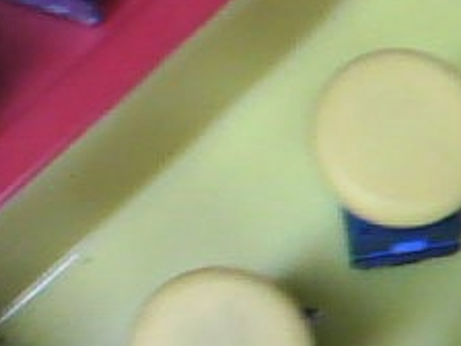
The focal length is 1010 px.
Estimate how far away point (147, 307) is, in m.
0.209
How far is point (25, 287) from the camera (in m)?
0.279
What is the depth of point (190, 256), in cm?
28.4
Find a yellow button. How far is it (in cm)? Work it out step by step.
Location: (404, 134)
Opposite edges: (403, 50), (403, 225)
Apparent size = 225 - 50 = 175 px
Physical size ≈ 3.8 cm
Depth = focal length × physical size / apparent size = 1010 × 3.8 / 175 = 21.9 cm
